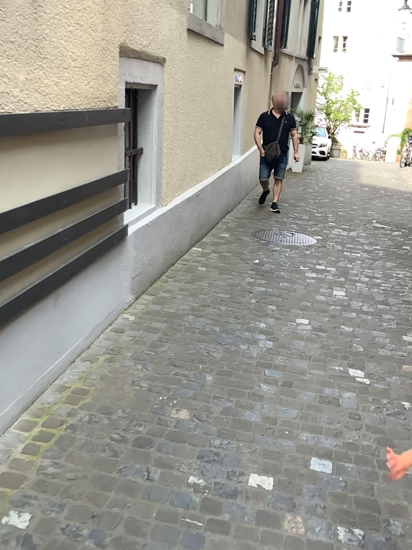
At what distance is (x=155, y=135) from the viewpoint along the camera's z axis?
461 cm

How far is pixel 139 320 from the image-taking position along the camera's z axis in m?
3.92

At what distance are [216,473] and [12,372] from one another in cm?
92

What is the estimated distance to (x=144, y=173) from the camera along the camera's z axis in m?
4.49

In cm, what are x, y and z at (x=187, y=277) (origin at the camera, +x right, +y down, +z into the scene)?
(-14, 2, 492)

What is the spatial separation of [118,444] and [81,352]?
0.88 metres

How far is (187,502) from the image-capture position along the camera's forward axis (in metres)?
2.27

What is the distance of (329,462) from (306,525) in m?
0.43

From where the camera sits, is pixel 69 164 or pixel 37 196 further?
pixel 69 164

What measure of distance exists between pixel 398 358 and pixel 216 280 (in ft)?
5.54

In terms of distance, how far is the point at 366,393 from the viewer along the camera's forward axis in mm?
3236

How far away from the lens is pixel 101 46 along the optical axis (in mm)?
3201

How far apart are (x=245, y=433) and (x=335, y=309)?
196 centimetres

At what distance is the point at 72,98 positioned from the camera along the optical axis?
115 inches

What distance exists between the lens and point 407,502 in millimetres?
2392

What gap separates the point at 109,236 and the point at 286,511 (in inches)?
77.5

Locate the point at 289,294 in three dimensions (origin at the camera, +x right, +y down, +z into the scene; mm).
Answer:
(641, 151, 4755)

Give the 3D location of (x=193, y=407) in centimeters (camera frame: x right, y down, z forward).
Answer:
(-6, 62, 293)

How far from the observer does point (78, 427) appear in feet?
8.67
